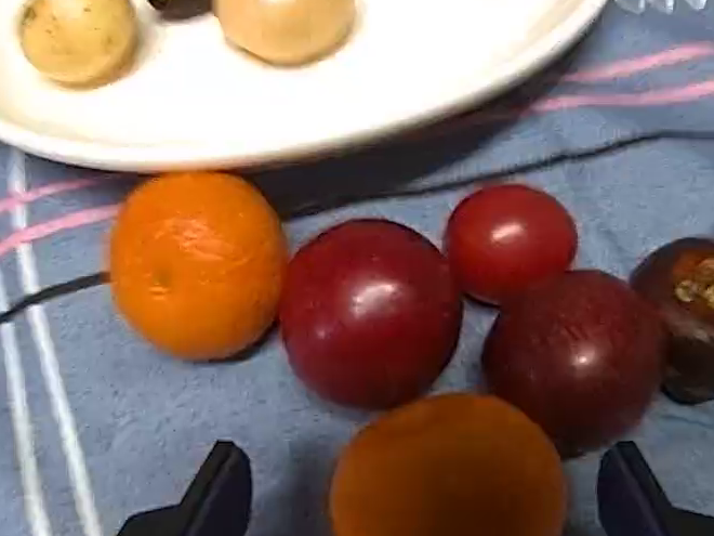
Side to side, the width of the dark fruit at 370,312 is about 3.8 cm.
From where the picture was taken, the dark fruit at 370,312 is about 13.1 cm away.
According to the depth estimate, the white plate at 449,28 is 20.4 cm from the camera.
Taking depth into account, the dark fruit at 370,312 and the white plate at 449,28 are 11.5 cm apart.
